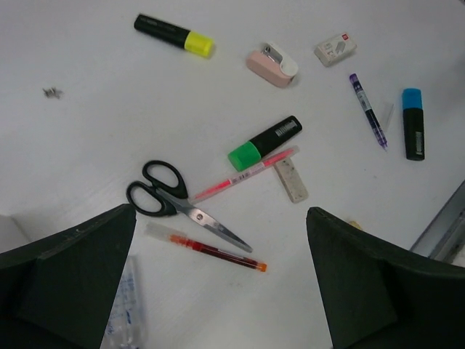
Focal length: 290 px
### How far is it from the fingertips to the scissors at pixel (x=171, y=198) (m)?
0.183 m

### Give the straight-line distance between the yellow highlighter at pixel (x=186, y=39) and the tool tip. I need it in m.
0.297 m

